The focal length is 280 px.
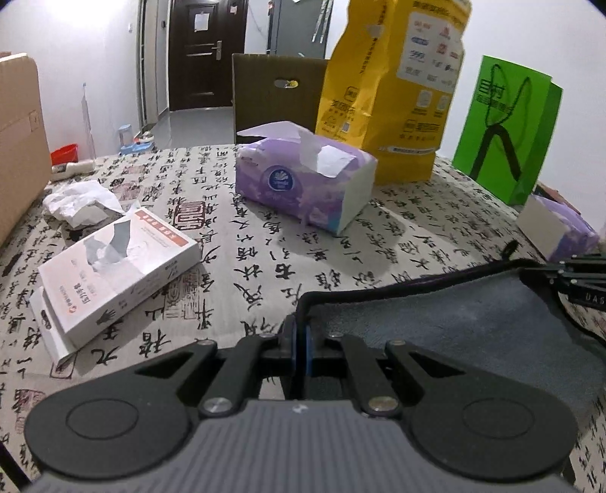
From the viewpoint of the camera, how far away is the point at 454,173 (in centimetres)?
49.2

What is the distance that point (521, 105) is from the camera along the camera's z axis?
1.108ft

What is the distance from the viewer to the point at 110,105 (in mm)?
1805

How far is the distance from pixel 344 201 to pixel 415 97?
17.1 cm

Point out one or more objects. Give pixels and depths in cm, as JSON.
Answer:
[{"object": "green bag", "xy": [508, 125], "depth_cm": 38.0}, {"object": "white tissue box", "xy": [110, 265], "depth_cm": 18.3}, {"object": "calligraphy-print tablecloth", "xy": [264, 242], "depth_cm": 26.1}, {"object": "purple tissue pack", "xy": [303, 186], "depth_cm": 26.1}, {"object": "towel", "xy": [447, 322], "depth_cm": 19.0}, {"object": "yellow bag", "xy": [394, 87], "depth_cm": 27.7}]

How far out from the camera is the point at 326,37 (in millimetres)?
2182

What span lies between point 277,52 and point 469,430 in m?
2.966

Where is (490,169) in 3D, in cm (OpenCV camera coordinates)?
(36.4, -16.1, 44.2)

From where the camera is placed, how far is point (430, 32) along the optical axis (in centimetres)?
22.4

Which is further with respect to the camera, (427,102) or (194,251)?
(427,102)

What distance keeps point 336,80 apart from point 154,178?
28.7 centimetres

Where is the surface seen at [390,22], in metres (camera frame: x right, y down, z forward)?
(0.103, -0.267, 0.235)

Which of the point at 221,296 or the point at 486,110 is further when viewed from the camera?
the point at 486,110

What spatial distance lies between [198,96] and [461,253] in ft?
14.368

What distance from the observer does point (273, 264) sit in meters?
0.239

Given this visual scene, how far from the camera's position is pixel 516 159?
0.384 metres

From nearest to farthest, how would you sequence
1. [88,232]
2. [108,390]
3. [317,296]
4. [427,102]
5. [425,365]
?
[108,390]
[425,365]
[317,296]
[88,232]
[427,102]

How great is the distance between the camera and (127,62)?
6.259ft
